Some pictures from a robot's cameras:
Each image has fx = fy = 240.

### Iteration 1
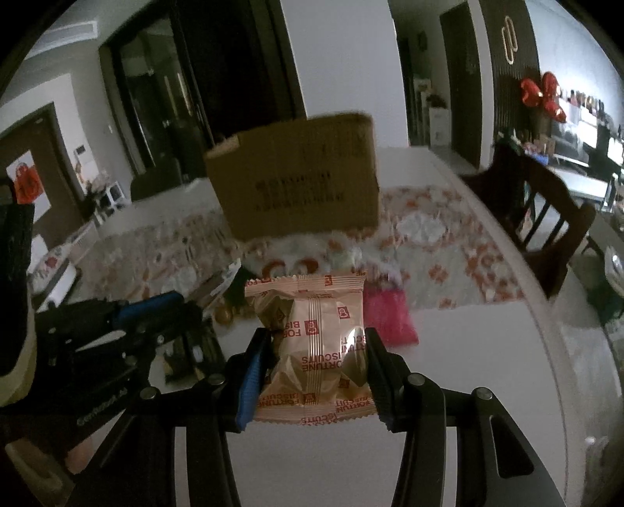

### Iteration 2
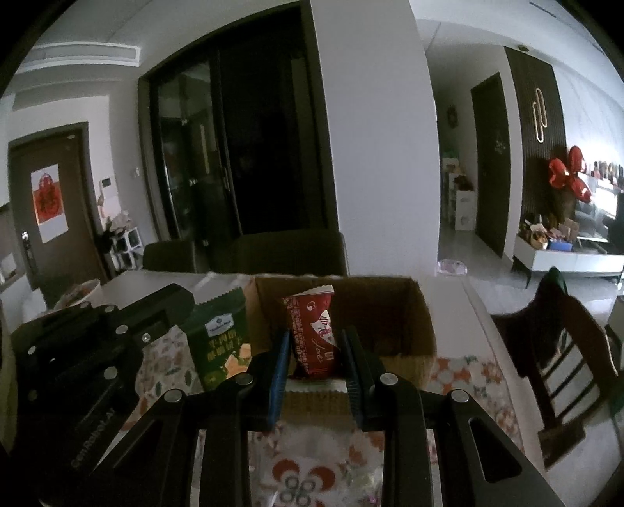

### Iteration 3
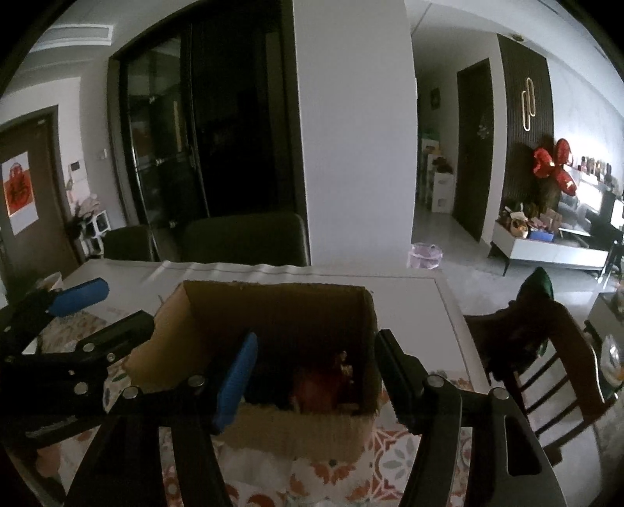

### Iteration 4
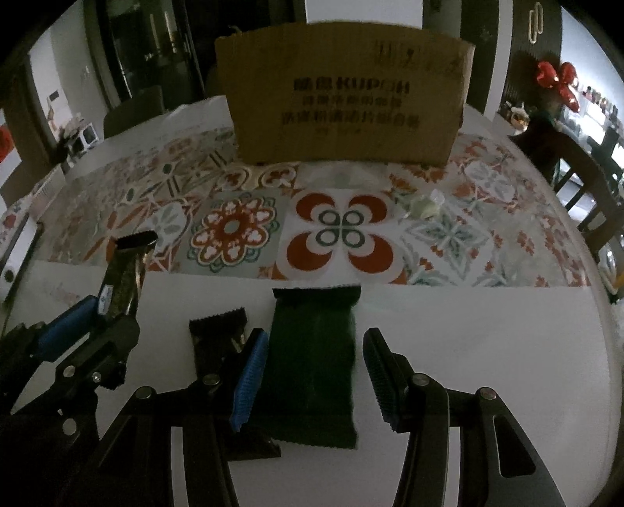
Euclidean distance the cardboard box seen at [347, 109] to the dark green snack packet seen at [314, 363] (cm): 20.5
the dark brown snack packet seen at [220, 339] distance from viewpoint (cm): 12.9
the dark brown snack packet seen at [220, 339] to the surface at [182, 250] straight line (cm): 9.8
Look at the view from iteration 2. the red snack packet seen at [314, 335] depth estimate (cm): 11.1
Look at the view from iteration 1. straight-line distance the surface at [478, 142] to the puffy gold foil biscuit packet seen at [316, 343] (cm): 295.5
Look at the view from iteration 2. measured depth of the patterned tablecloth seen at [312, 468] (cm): 21.2
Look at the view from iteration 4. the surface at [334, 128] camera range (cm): 20.1
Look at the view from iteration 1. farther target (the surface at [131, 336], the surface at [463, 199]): surface at [463, 199]
